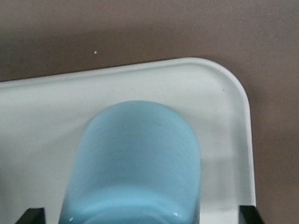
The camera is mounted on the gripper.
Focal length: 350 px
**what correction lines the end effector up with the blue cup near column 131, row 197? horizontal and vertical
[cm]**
It needs 0.2 centimeters to the left and 2.4 centimeters up.

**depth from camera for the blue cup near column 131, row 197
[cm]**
Depth: 12.6 centimeters.

